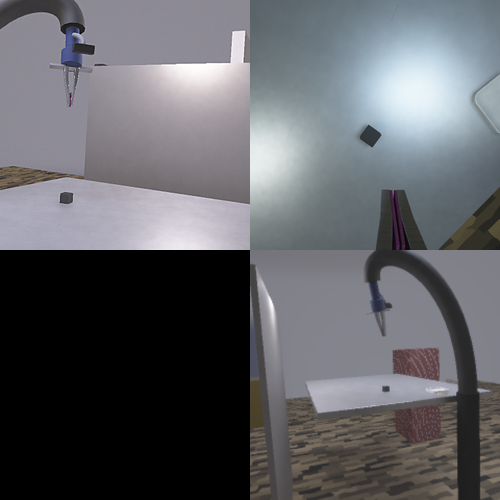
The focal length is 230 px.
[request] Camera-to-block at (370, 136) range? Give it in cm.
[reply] 39.2 centimeters.
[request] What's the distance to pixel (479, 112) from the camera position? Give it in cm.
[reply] 42.5 centimeters.
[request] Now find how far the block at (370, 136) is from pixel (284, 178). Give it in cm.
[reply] 18.3 centimeters.
